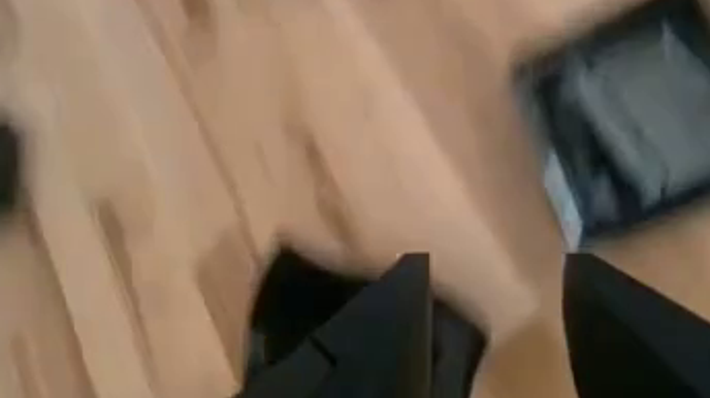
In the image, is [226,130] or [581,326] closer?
[581,326]

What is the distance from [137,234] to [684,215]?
9.71 inches

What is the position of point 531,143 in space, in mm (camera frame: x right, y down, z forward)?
(57, -18, 208)

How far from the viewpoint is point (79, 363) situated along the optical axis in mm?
353

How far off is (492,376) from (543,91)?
0.304ft

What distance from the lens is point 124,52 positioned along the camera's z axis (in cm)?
34.1

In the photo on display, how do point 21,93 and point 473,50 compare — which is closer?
point 473,50

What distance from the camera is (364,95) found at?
0.818 ft

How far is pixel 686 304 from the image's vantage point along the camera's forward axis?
17.9 centimetres

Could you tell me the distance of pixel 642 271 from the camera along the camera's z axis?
18.6 cm

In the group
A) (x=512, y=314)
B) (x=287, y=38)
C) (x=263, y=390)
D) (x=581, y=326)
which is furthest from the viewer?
(x=287, y=38)

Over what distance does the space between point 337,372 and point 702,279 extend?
0.15 meters

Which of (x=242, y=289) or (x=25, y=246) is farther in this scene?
(x=25, y=246)

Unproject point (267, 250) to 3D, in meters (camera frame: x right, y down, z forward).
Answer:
(-0.034, 0.020, 0.277)

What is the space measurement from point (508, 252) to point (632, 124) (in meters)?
0.06

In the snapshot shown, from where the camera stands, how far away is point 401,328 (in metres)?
0.08

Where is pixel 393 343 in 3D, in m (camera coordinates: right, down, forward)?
(0.004, 0.016, 0.074)

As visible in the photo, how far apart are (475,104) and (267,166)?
97 millimetres

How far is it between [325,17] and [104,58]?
14.4 centimetres

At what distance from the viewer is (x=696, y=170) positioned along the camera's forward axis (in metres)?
0.17

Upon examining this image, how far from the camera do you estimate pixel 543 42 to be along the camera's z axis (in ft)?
0.68

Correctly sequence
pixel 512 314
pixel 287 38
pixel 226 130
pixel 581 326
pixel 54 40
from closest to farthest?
pixel 581 326 → pixel 512 314 → pixel 287 38 → pixel 226 130 → pixel 54 40

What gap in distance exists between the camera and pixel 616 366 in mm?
78
